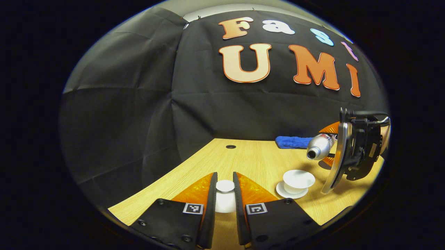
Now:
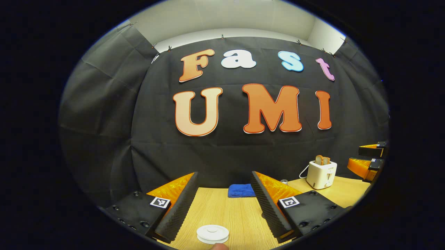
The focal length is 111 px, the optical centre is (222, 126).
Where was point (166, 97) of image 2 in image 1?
[209, 52]
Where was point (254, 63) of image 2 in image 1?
[293, 31]
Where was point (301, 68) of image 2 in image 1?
[331, 43]
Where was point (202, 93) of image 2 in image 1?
[251, 47]
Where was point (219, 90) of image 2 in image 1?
[268, 46]
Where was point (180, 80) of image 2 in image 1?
[224, 37]
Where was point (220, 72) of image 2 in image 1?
[263, 33]
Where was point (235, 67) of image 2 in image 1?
[277, 31]
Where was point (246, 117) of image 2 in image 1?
[295, 69]
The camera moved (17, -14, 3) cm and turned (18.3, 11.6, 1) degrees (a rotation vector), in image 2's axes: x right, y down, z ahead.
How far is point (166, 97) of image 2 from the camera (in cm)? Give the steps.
Same point in image 1: (209, 52)
Lens distortion: too large to triangulate
Depth ≈ 66.3 cm
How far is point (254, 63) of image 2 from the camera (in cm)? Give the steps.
Same point in image 1: (293, 31)
Lens distortion: too large to triangulate
Depth ≈ 63.1 cm
